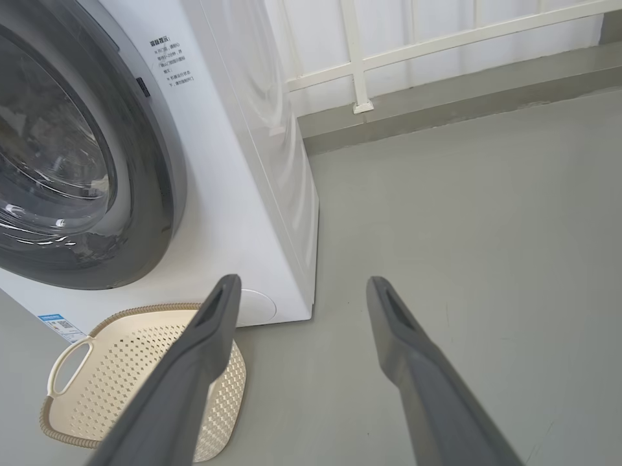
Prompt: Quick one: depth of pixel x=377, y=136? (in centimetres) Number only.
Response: 105.0

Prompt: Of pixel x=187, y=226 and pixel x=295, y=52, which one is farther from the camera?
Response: pixel x=295, y=52

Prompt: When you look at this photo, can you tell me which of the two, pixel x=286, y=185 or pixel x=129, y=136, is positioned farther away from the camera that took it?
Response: pixel x=286, y=185

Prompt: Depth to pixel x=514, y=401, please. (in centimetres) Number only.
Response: 39.9

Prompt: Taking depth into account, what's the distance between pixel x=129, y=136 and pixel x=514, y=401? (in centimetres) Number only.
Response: 53.9

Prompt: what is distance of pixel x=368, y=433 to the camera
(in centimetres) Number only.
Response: 41.2

